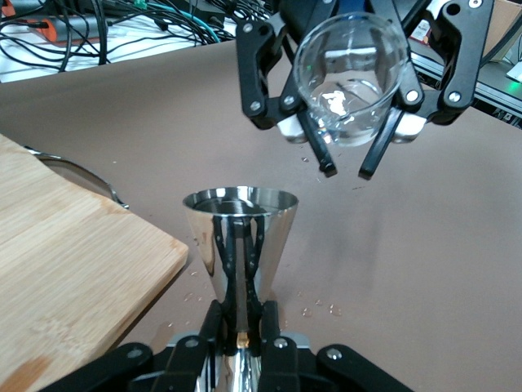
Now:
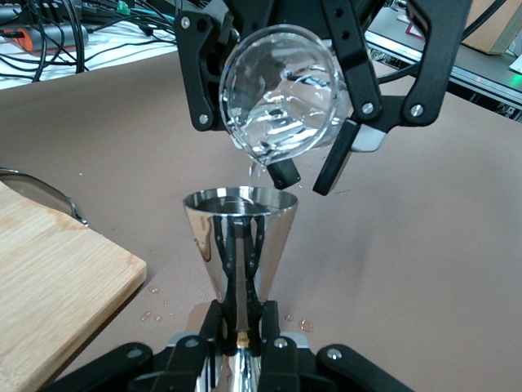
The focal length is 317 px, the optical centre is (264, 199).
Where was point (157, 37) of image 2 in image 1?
[171, 33]
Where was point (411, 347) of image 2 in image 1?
[431, 332]
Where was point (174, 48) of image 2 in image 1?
[190, 44]
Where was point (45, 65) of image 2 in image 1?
[70, 56]
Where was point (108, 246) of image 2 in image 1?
[151, 229]
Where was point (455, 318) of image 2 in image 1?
[469, 307]
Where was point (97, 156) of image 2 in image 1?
[128, 145]
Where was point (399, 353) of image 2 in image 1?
[420, 337]
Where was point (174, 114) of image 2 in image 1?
[196, 108]
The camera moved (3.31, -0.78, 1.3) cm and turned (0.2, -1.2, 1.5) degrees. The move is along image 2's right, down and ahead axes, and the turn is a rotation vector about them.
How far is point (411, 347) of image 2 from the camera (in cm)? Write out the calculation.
In image 1: (431, 332)
Lens distortion: small
Corrected for the turn = (431, 332) rotated by (-0.2, 1.2, -1.5) degrees = (443, 330)
Parallax in x = 443 - 411 = 32 px
Pixels from centre = 443 - 264 = 179 px
Depth = (focal length * move right - pixels from centre * move ahead) / parallax = (317 * 3.31 - 179 * 1.3) / 32 = (1049.27 - 232.7) / 32 = 816.57 / 32 = 25.5 cm
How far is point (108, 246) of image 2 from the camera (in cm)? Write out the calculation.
In image 1: (151, 229)
Lens distortion: small
Corrected for the turn = (151, 229) rotated by (-0.2, 1.2, -1.5) degrees = (159, 233)
Parallax in x = 159 - 108 = 51 px
Pixels from centre = 159 - 264 = -105 px
Depth = (focal length * move right - pixels from centre * move ahead) / parallax = (317 * 3.31 - (-105) * 1.3) / 51 = (1049.27 - (-136.5)) / 51 = 1185.77 / 51 = 23.3 cm
